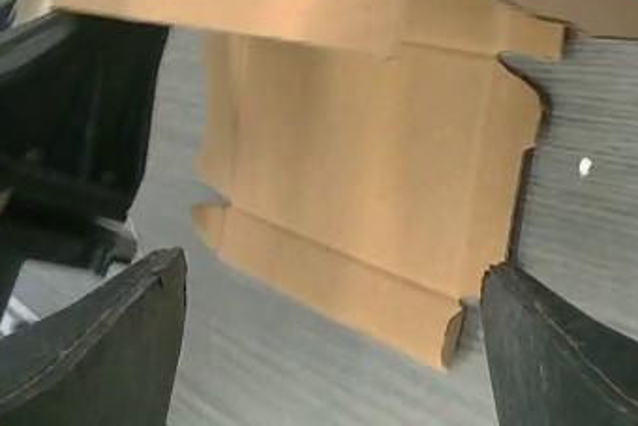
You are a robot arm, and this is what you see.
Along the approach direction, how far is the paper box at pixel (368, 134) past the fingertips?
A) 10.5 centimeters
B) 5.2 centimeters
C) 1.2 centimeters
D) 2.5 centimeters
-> A
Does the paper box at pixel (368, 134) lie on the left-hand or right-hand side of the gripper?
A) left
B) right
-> B
